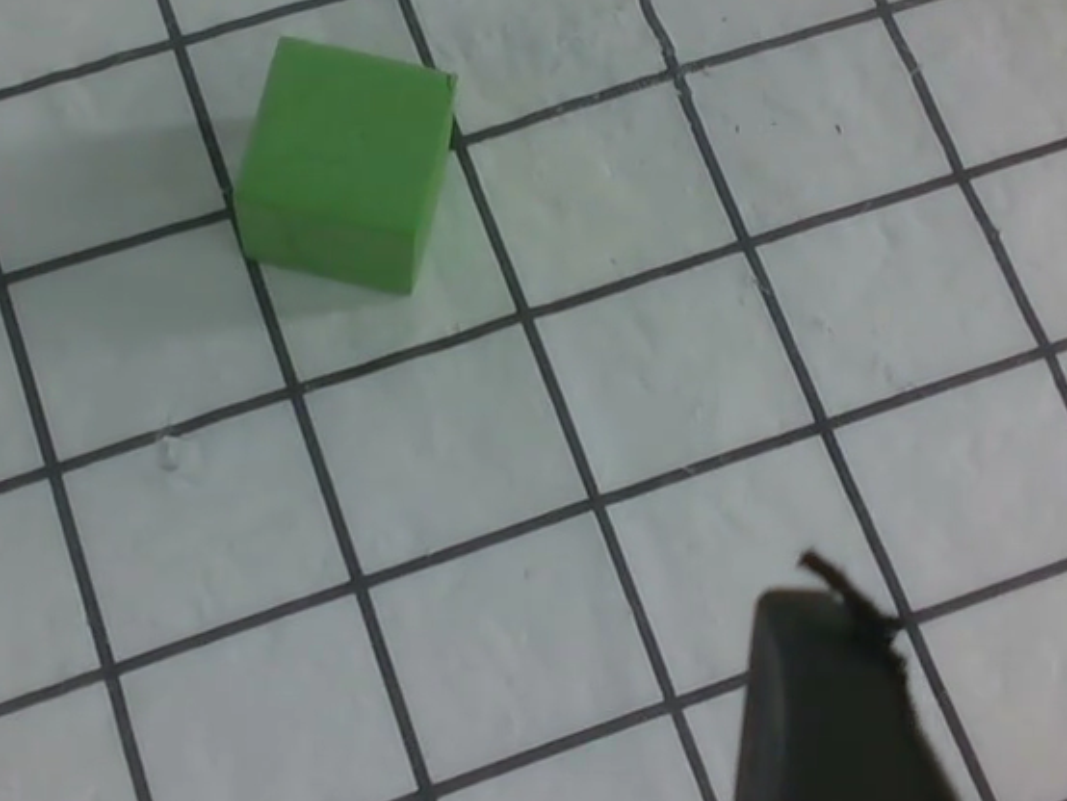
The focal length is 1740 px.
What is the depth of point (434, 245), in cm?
34.8
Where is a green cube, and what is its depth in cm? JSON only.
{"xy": [341, 164], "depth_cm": 31.6}
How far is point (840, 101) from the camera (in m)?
0.362
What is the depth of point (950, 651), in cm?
32.5
